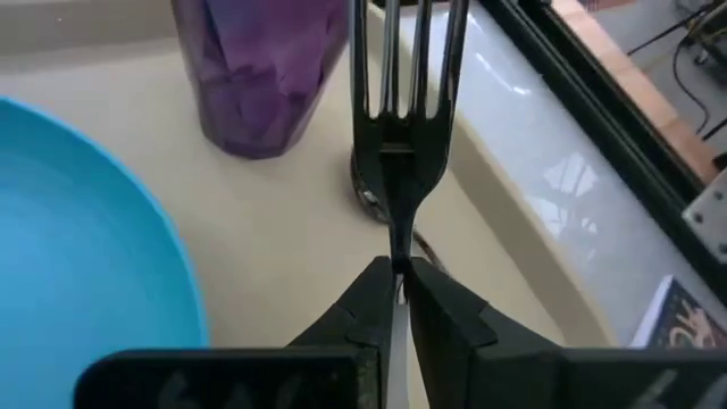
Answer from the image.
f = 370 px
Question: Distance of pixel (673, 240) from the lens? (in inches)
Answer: about 12.5 in

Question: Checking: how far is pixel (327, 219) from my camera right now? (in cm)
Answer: about 21.5 cm

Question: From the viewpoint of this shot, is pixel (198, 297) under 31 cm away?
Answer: yes

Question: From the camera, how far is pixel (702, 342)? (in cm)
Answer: about 26.5 cm

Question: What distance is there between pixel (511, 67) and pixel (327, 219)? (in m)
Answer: about 0.252 m

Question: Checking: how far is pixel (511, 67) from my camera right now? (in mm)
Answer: about 348 mm

